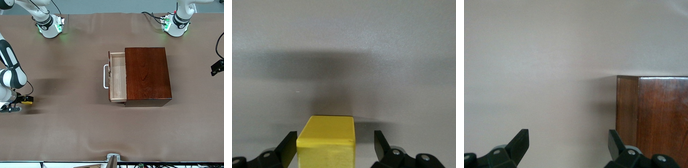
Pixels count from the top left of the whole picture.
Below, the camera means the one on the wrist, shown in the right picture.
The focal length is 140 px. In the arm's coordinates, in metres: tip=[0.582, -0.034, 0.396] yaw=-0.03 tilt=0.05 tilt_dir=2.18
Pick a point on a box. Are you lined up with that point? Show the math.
Box: at (659, 115)
Spot straight below the gripper: (577, 95)
Offset right in the image ≈ 0.220 m
Offset up in the image ≈ -0.029 m
Image right, in the arm's axes = (cos(yaw), sin(yaw)) = (cos(-0.03), sin(-0.03)) = (1.000, -0.030)
Image up, in the arm's axes = (-sin(yaw), cos(yaw)) = (0.030, 1.000)
Move = offset right × image right + offset up × image up = 0.220 × (1.000, -0.030) + (-0.029) × (0.030, 1.000) = (0.219, -0.036) m
Target = tip + move = (0.582, -0.034) + (0.219, -0.036) = (0.801, -0.070) m
Distance to move = √(0.219² + (-0.036)²) = 0.222 m
Lined up (within 0.02 m)? 0.222 ≥ 0.02, so no
